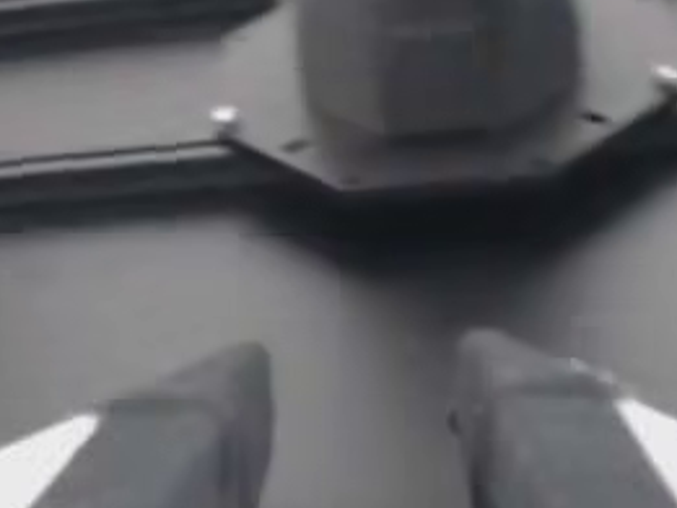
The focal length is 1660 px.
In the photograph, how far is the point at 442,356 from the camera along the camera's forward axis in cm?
61.5

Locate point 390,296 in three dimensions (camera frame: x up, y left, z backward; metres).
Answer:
(-0.017, -0.020, -0.653)

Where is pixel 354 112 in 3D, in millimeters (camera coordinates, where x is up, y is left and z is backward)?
(59, -6, -705)

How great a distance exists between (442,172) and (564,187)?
5.8cm

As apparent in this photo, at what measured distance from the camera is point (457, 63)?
0.67 metres

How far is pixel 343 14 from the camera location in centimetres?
67.1

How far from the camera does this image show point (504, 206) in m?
0.70

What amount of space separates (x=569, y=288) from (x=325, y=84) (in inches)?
5.68

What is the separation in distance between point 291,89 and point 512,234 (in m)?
0.13

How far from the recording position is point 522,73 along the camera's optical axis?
0.69 metres

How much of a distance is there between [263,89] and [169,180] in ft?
0.19

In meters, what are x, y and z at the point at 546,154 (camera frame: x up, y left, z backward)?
(0.040, -0.084, -0.675)

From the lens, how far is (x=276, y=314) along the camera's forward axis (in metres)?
0.65

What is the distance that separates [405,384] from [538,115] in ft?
0.50

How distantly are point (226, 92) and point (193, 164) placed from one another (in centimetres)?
4.1

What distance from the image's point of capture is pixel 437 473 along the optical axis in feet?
1.84

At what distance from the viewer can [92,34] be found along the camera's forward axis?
0.88 m

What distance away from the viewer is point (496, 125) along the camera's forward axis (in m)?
0.69
